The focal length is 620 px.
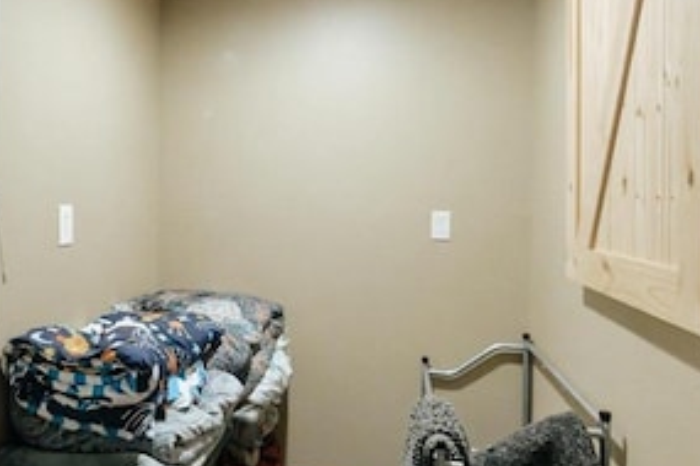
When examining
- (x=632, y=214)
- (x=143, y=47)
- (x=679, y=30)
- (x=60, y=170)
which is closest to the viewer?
(x=679, y=30)

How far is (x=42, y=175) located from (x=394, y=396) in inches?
70.1

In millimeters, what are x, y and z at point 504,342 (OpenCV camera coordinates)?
(574, 439, 2878)

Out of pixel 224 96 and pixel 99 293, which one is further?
pixel 224 96

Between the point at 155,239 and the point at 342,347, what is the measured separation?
999 millimetres

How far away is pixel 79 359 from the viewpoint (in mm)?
1531

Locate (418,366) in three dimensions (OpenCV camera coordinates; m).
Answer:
(0.24, 0.56, 2.89)

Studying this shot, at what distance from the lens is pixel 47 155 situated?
1892mm

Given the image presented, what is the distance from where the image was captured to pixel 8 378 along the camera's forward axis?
1.59 meters

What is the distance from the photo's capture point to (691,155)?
51.8 inches

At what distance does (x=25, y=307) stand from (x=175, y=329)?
18.9 inches

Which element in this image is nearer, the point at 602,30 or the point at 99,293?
the point at 602,30

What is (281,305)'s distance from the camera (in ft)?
9.49

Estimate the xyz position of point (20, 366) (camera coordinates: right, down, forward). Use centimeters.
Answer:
(-90, 37, 156)

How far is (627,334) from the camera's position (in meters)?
1.80

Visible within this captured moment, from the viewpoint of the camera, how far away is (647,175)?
5.12 ft

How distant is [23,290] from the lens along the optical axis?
1752 mm

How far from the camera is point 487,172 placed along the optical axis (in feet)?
9.29

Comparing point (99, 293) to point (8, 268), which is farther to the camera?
point (99, 293)

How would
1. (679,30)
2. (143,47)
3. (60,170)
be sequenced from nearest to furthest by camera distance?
1. (679,30)
2. (60,170)
3. (143,47)

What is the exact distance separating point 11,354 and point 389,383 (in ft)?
5.64

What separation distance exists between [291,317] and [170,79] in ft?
4.16

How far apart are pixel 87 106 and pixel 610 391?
1.85 metres
